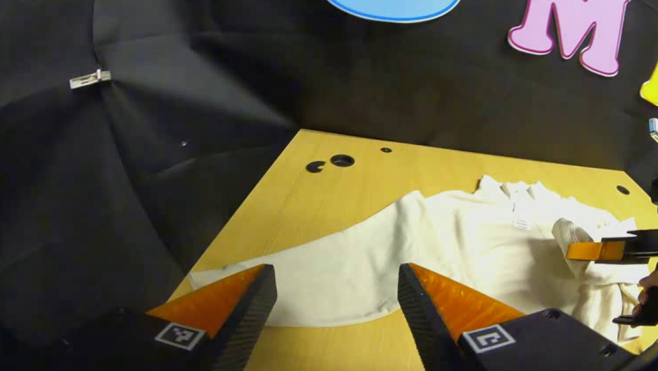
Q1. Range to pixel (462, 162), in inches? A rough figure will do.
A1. 24 in.

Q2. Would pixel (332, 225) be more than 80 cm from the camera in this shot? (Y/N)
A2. N.

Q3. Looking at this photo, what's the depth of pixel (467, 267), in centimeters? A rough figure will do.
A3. 34 cm.

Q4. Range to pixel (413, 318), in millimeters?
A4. 118 mm.

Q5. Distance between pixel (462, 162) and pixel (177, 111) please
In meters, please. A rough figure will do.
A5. 0.68 m.

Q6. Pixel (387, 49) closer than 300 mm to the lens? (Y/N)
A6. N.

